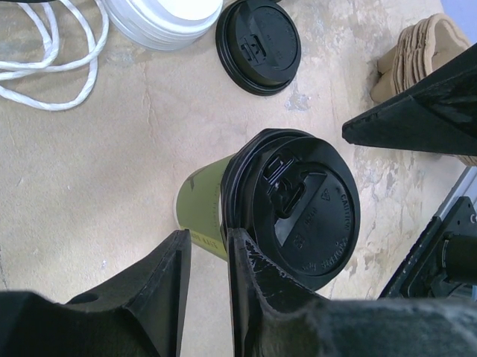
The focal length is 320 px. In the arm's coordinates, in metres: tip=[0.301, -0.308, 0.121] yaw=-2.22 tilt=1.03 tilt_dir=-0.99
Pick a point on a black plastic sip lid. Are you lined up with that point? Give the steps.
Black plastic sip lid: at (258, 42)
Where the gripper would land if it went straight down: (146, 227)
Gap right in the picture: about 0.091 m
Gap up in the picture: about 0.165 m
Picture right, in the arm's axes = (cos(yaw), sin(yaw)) = (cos(-2.22), sin(-2.22)) = (-0.605, -0.797)
Picture up, in the arm's axes = (-sin(yaw), cos(yaw)) = (0.797, -0.605)
Move = gap right * picture right + gap up * picture up = 0.091 * (-0.605, -0.797) + 0.165 * (0.797, -0.605) = (0.076, -0.172) m
Target = tip + move = (0.301, -0.308) + (0.076, -0.172) = (0.377, -0.480) m
Length of the move = sqrt(0.076^2 + (-0.172)^2) = 0.188 m
Lined up (within 0.02 m)? 0.188 >= 0.02, so no
